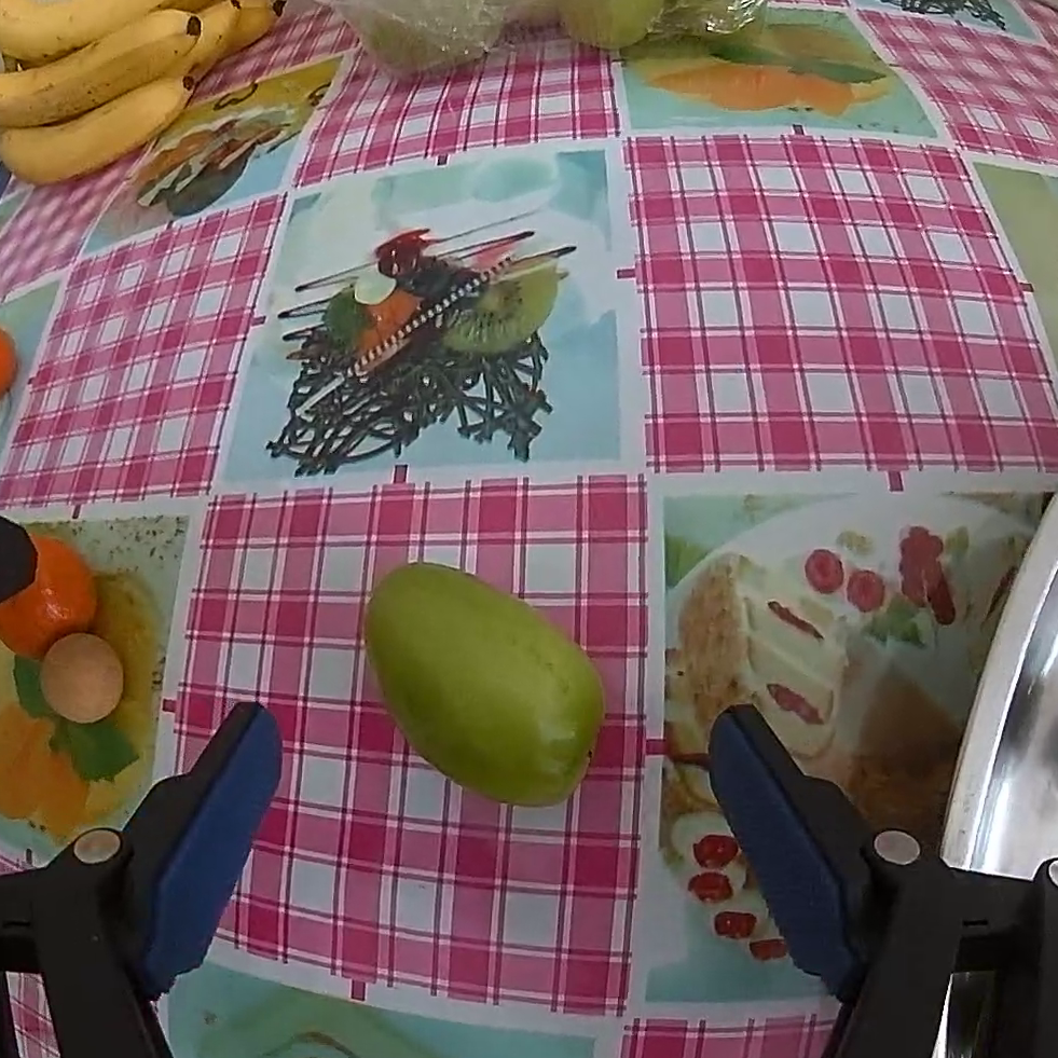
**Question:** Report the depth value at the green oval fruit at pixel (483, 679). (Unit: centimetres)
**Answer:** 11.3 centimetres.

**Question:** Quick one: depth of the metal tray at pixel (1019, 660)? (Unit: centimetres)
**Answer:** 8.9 centimetres.

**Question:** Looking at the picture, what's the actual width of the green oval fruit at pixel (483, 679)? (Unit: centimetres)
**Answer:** 5.0 centimetres.

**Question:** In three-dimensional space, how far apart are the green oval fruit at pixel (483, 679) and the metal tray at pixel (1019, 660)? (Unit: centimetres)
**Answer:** 9.9 centimetres.

